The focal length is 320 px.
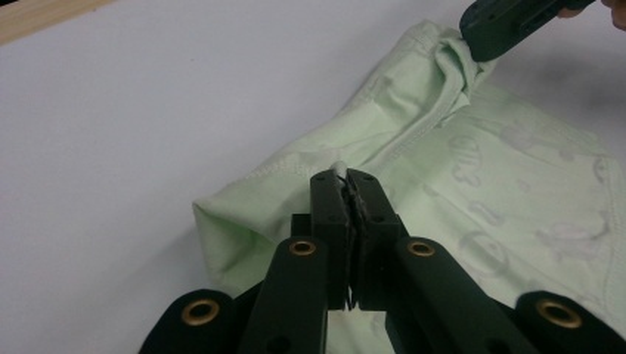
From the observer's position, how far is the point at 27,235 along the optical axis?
143 millimetres

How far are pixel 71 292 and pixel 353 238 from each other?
126 millimetres

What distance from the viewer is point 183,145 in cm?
17.5

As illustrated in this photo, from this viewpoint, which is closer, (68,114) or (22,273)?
(22,273)

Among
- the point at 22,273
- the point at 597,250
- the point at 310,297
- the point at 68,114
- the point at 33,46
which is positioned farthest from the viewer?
the point at 33,46

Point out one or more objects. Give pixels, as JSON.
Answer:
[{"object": "green garment", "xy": [412, 148]}]

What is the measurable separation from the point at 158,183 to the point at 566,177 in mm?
223

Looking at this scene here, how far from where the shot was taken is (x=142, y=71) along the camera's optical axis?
0.689ft

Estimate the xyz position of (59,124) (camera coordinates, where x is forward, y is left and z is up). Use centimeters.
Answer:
(18.0, 14.4, 3.0)

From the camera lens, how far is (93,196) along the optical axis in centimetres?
15.6

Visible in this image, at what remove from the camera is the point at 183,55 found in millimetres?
223

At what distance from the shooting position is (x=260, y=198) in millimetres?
95

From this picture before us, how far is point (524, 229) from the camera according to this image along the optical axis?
159mm

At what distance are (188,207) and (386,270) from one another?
0.112 metres

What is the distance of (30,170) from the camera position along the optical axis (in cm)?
16.2

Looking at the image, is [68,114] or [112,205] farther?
[68,114]

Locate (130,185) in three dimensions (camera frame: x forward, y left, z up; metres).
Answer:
(0.161, 0.092, -0.004)

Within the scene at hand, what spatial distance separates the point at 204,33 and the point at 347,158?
7.10 inches
